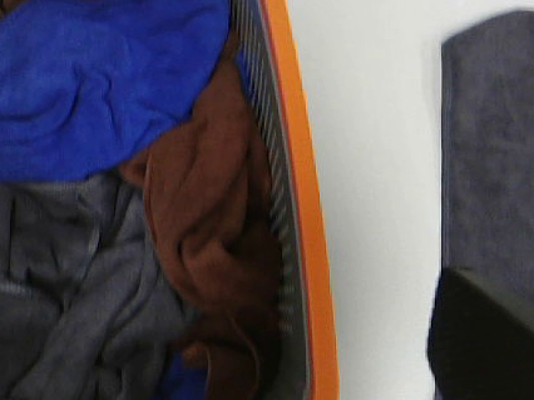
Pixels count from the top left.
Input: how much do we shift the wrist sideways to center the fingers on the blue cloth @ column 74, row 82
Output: Left by 0.082 metres.
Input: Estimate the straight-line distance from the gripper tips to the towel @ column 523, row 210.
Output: 0.398 metres.
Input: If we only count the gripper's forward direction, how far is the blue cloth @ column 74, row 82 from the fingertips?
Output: 0.309 metres.
